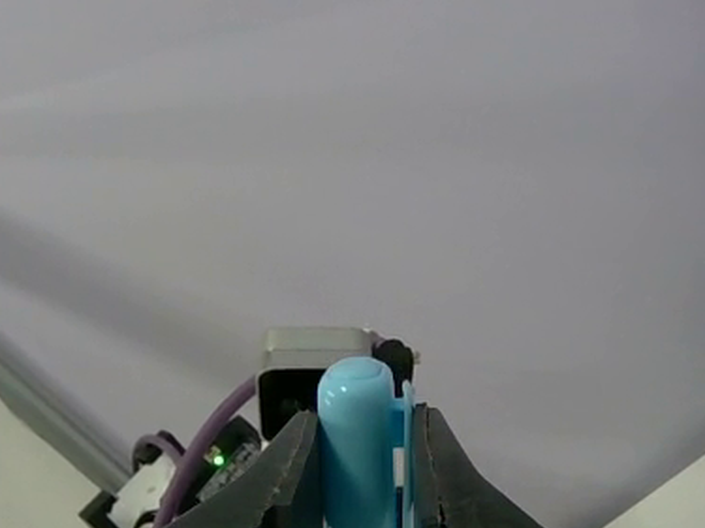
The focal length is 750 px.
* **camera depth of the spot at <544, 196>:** 68.1cm
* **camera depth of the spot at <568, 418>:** 73.0cm
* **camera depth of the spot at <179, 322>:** 77.5cm
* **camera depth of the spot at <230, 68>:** 70.1cm
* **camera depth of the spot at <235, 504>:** 9.2cm
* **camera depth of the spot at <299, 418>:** 13.4cm
